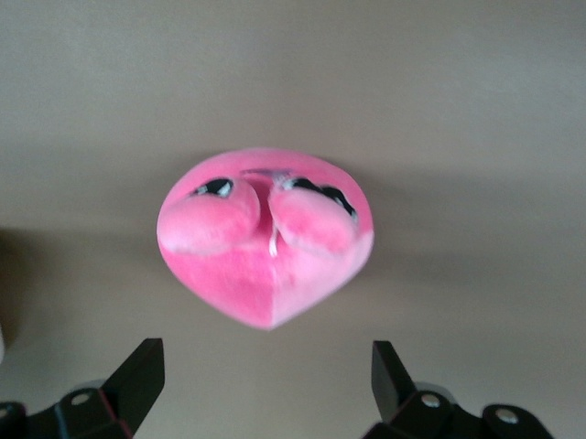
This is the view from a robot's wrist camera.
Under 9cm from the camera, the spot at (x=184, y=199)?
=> No
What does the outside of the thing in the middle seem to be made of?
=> Soft, plush fabric
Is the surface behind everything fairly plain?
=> Yes, it is a plain greyish surface with some soft shadows.
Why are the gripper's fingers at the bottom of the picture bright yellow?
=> The gripper's fingers aren't yellow; they are black.
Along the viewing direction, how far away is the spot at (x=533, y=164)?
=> 36.3cm
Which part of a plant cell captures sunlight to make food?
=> The chloroplast
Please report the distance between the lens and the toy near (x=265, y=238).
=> 22.4cm
